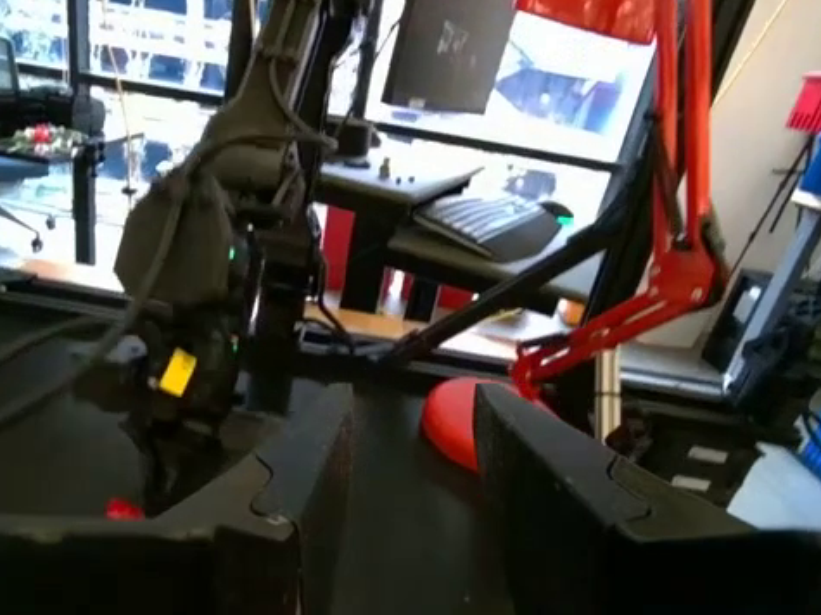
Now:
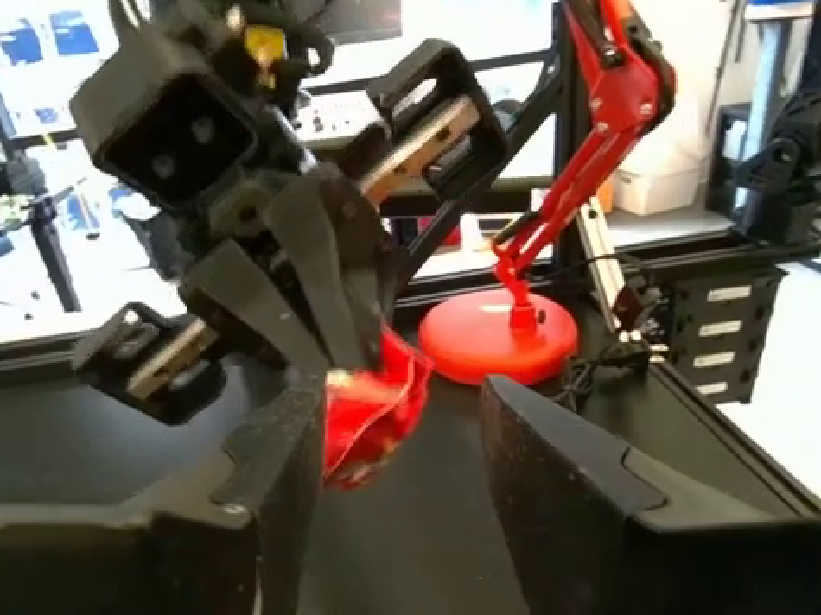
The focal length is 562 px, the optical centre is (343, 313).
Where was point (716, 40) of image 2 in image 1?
[758, 208]
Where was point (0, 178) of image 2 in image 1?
[64, 110]
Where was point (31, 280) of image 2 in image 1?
[53, 210]
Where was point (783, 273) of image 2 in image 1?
[760, 453]
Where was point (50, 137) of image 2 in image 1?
[122, 84]
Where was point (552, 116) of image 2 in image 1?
[602, 251]
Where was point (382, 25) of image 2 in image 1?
[467, 99]
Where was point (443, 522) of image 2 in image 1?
[406, 582]
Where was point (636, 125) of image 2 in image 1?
[685, 303]
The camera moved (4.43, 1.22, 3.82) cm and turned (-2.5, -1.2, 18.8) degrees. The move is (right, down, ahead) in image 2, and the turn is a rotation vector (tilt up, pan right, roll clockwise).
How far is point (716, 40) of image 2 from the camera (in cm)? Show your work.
Match in image 1: (758, 208)
Lens distortion: small
Corrected for the turn = (758, 208) rotated by (2.5, 1.2, -18.8) degrees = (720, 46)
Parallax in y = 46 - 40 = 6 px, too small to triangulate
Estimated depth ≈ 283.6 cm
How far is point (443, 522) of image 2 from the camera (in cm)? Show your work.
Match in image 1: (406, 582)
Lens distortion: small
Corrected for the turn = (406, 582) rotated by (2.5, 1.2, -18.8) degrees = (495, 518)
Parallax in x = 495 - 443 = 52 px
Pixels from centre = 495 - 343 = 152 px
Depth = (focal length · move right - pixels from centre · move ahead) / parallax = (562 · 4.43 - 152 · 3.82) / 52 = (2489.66 - 580.64) / 52 = 1909.02 / 52 = 36.7 cm
